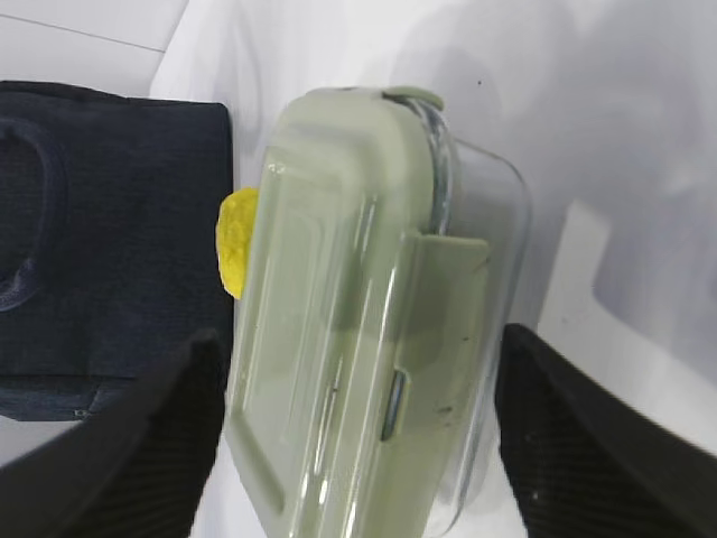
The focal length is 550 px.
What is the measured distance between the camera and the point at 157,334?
374 millimetres

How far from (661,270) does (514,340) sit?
45 millimetres

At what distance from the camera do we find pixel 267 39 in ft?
1.28

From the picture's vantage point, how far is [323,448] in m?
0.14

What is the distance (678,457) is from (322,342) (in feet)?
0.28

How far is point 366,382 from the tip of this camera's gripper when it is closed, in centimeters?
1.2

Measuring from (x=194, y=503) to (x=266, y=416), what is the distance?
0.07 m

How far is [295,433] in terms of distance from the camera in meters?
0.15

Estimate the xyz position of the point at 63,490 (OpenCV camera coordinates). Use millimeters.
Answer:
(-34, 28, 64)

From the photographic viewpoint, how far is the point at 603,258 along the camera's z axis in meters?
0.14

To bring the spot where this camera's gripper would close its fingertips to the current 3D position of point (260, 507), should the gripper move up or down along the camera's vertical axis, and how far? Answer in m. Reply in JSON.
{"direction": "down", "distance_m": 0.056}

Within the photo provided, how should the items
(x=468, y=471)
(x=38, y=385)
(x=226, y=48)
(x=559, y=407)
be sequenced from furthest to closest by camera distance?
(x=226, y=48) → (x=38, y=385) → (x=468, y=471) → (x=559, y=407)

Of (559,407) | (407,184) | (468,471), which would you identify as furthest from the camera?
(468,471)

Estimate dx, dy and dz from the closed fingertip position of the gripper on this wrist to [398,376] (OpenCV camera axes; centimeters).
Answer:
(1.0, 0.4, 0.8)

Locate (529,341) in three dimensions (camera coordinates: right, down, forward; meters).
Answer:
(0.033, 0.018, 0.108)

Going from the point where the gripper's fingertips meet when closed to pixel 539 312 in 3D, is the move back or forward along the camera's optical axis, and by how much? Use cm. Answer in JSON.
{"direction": "forward", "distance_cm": 3.6}

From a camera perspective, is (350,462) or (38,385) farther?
(38,385)

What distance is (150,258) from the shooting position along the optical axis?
14.76 inches

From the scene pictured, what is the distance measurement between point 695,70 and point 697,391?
2.77 inches

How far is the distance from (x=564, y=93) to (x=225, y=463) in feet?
1.16

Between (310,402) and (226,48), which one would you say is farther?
(226,48)

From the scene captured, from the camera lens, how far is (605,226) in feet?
0.46

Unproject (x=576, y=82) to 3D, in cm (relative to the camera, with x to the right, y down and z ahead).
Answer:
(5.9, -4.6, 15.1)

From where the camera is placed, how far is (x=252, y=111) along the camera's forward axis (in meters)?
0.41

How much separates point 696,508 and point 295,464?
0.11 metres

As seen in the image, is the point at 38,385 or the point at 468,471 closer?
the point at 468,471

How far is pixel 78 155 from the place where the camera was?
0.37 meters
